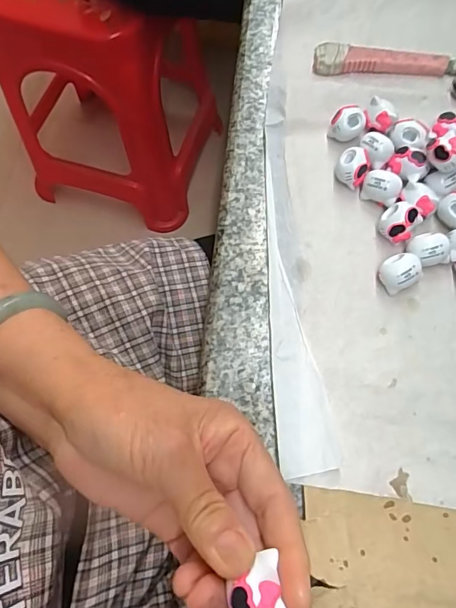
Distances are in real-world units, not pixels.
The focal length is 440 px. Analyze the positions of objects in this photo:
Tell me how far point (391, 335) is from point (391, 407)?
0.148ft

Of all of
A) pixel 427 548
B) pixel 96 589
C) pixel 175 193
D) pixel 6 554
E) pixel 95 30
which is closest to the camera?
pixel 6 554

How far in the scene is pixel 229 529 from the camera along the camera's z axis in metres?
0.18

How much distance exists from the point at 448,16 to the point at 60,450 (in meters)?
0.46

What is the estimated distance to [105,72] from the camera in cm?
79.7

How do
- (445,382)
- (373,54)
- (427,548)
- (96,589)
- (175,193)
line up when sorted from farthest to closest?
(175,193) → (373,54) → (96,589) → (445,382) → (427,548)

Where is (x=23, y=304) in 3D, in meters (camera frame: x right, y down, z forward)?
(-0.108, 0.001, 0.235)

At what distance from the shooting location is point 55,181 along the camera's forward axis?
3.578 feet

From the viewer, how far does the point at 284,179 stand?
322mm

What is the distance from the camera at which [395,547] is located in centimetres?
23.3

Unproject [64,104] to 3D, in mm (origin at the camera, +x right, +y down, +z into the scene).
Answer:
(-501, -609, 1357)

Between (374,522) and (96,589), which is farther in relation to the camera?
(96,589)

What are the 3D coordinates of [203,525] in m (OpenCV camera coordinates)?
(-0.010, 0.089, 0.179)

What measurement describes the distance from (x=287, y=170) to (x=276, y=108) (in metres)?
0.06

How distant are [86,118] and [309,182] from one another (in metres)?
1.19

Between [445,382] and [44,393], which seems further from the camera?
[445,382]

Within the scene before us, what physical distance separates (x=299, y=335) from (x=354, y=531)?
11.1 cm

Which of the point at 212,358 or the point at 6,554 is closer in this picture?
the point at 6,554

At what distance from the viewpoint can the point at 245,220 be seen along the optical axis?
1.023 feet

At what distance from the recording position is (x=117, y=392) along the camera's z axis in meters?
0.20

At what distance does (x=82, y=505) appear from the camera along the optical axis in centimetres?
31.5

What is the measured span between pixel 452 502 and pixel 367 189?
0.662ft

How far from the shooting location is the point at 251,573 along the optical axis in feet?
0.56
